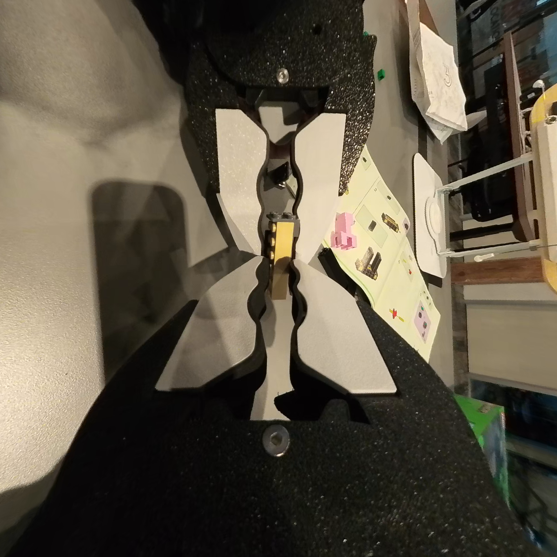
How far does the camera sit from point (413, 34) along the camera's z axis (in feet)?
1.251

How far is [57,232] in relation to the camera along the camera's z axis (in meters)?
0.116

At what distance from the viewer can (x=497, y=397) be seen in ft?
9.511

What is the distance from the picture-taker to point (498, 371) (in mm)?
2825

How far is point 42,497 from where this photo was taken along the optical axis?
0.106 meters

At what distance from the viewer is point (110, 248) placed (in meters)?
0.130

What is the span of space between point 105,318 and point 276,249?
10.0cm

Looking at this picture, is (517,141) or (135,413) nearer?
(135,413)

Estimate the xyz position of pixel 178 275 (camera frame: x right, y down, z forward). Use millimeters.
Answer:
(-65, -2, 152)

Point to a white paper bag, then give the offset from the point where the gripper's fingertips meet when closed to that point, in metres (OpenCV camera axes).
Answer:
[434, 75], offset (0.265, -0.336, 0.255)

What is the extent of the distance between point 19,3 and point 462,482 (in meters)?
0.247

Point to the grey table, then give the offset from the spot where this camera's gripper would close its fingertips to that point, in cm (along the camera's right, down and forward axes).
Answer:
[60,271], offset (-10.8, 0.6, -2.7)

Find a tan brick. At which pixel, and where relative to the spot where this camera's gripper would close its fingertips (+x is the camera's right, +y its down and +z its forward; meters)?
(283, 241), offset (0.003, -0.011, -0.011)

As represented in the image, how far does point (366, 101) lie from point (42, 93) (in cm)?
16.2

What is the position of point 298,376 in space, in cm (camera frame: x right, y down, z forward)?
(0.6, 3.0, 7.2)

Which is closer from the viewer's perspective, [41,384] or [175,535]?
[175,535]

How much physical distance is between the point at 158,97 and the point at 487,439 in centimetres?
54.8

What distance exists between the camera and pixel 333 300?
0.095 metres

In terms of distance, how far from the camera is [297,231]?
0.439ft

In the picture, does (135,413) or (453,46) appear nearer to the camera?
(135,413)

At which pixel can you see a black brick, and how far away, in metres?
(328, 259), 0.241 metres

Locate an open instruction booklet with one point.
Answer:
[392,271]
